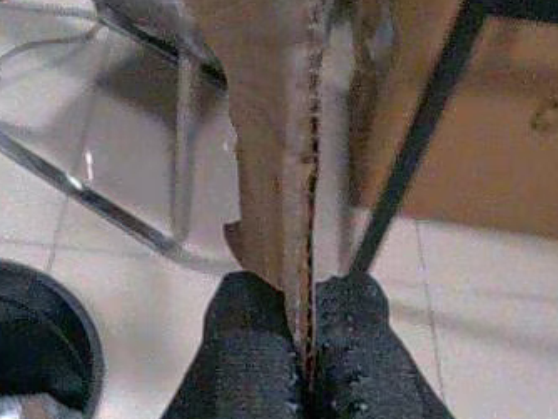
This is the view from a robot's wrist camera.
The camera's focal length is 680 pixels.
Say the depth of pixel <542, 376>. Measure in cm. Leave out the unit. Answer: 91.5
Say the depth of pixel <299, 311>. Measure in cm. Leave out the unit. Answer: 8.0
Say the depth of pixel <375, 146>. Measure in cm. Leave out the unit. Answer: 96.4
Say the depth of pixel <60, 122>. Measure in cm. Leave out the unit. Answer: 106.8
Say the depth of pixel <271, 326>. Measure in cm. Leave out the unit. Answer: 7.6
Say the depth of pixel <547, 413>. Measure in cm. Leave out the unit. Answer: 88.2
